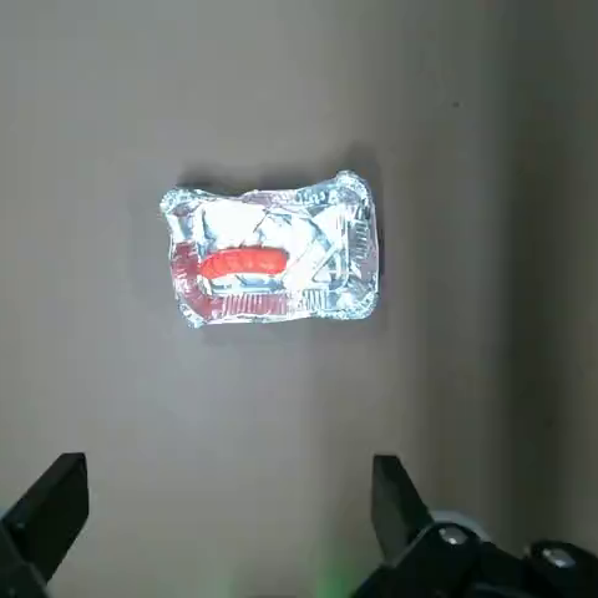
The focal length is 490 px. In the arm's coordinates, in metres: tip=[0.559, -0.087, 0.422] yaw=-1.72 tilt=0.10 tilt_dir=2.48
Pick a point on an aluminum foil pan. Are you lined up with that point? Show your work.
Aluminum foil pan: pixel (290, 254)
Spot straight below the gripper: (276, 272)
Offset right in the image ≈ 0.016 m
Offset up in the image ≈ 0.020 m
Image right, in the arm's axes = (cos(yaw), sin(yaw)) = (cos(-1.72), sin(-1.72)) = (-0.149, -0.989)
Image up, in the arm's axes = (-sin(yaw), cos(yaw)) = (0.989, -0.149)
Move = offset right · image right + offset up · image up = 0.016 · (-0.149, -0.989) + 0.020 · (0.989, -0.149) = (0.017, -0.019) m
Goal = tip + move = (0.559, -0.087) + (0.017, -0.019) = (0.576, -0.106) m
Distance to move = √(0.017² + (-0.019)²) = 0.025 m
Lined up (within 0.02 m)? 0.025 ≥ 0.02, so no
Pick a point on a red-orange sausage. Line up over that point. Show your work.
Red-orange sausage: pixel (238, 261)
Spot straight below the gripper: (276, 272)
Offset right in the image ≈ -0.043 m
Offset up in the image ≈ 0.013 m
Image right, in the arm's axes = (cos(yaw), sin(yaw)) = (cos(-1.72), sin(-1.72)) = (-0.149, -0.989)
Image up, in the arm's axes = (-sin(yaw), cos(yaw)) = (0.989, -0.149)
Move = offset right · image right + offset up · image up = -0.043 · (-0.149, -0.989) + 0.013 · (0.989, -0.149) = (0.019, 0.041) m
Goal = tip + move = (0.559, -0.087) + (0.019, 0.041) = (0.578, -0.046) m
Distance to move = √(0.019² + 0.041²) = 0.045 m
Lined up already (within 0.02 m)? 0.045 ≥ 0.02, so no
